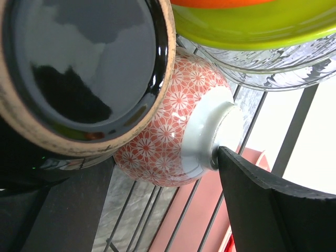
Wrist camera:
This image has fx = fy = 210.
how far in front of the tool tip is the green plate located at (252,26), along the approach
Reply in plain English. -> Only counting the approach direction, the green plate located at (252,26) is forward of the fingertip plane by 1.9 centimetres.
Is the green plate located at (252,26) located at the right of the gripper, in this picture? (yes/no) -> Yes
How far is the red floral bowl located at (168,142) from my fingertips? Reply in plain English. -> The distance from the fingertips to the red floral bowl located at (168,142) is 2.4 centimetres.
